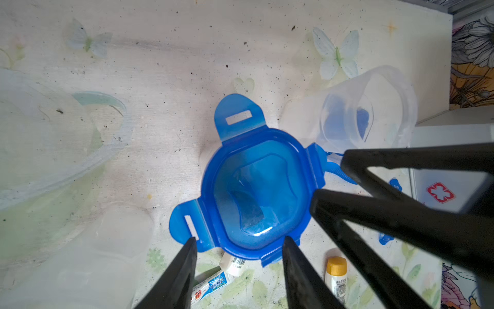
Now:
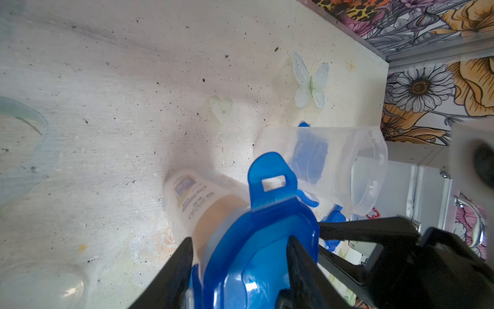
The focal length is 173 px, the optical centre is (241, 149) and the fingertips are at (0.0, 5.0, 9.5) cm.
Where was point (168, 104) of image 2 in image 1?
[200, 89]
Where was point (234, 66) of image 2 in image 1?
[252, 50]
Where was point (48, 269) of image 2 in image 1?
[130, 209]
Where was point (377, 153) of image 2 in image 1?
[405, 100]
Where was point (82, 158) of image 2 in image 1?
[146, 132]
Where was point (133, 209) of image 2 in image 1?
[180, 171]
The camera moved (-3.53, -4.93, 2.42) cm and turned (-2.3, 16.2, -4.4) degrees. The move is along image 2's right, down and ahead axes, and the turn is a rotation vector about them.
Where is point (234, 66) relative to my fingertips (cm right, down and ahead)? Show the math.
In image 1: (252, 50)
Lens distortion: small, but non-square pixels can throw off triangulation
Depth ≈ 23.0 cm
Right of the camera ≈ -1.0 cm
Down from the camera ≈ -10.4 cm
From the fingertips = (right, down, depth) - fingertips = (-1.0, -10.4, 23.0) - (0.0, 5.0, 9.5) = (-1.0, -15.4, 13.5) cm
Between the fingers? no
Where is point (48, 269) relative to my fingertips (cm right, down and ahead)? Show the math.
In image 1: (130, 209)
Lens distortion: small
Without the rotation = (130, 209) rotated by (2.3, -16.2, 4.4) degrees = (40, 204)
Shift in y = 204 - 269 = -65 px
Pixels from centre = 204 - 149 = 55 px
Depth = (focal length * move down - pixels from centre * move ahead) / shift = (173 * (-4.93) - 55 * 2.42) / (-65) = (-852.89 - 133.1) / (-65) = -985.99 / (-65) = 15.2 cm
Right of the camera ≈ -17.0 cm
Down from the camera ≈ 9.9 cm
From the fingertips = (right, down, depth) - fingertips = (-17.0, 9.9, 15.2) - (0.0, 5.0, 9.5) = (-17.0, 4.9, 5.7) cm
Between the fingers? no
